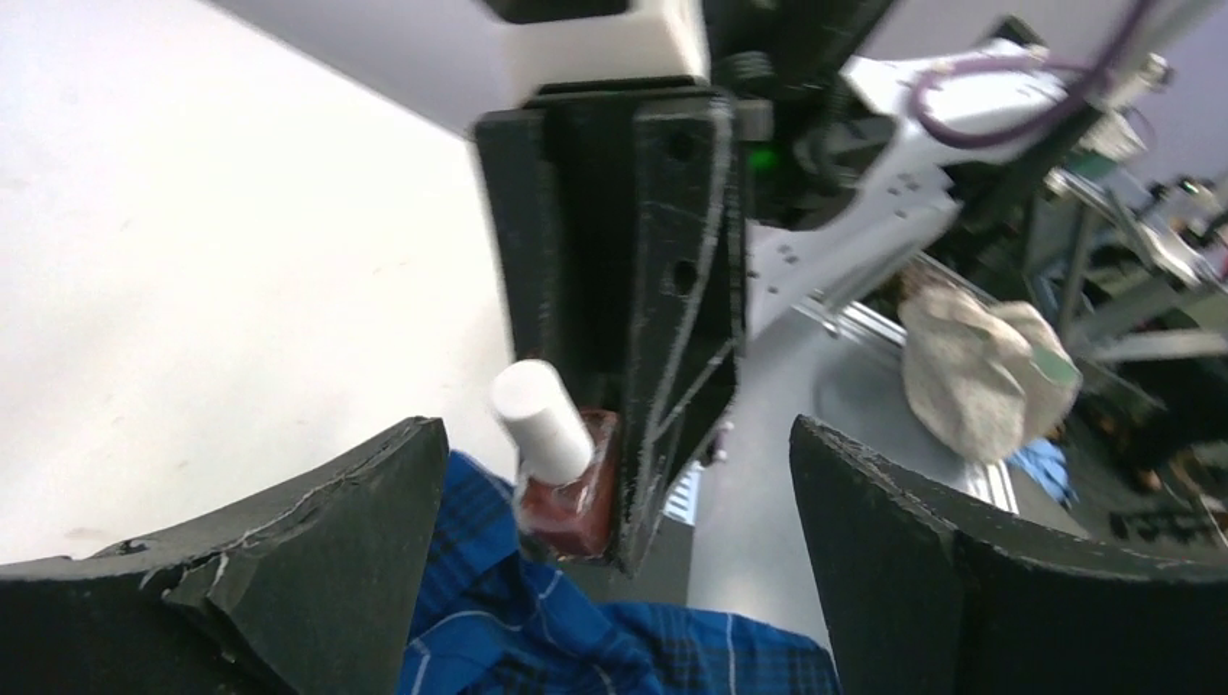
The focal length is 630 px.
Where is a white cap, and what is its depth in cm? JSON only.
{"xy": [535, 409], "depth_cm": 13.3}
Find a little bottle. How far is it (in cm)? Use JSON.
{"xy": [565, 437], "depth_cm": 14.6}
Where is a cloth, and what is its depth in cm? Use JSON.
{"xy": [991, 372], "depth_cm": 72.0}
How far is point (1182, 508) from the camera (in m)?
2.722
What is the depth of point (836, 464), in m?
0.115
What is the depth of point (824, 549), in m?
0.121
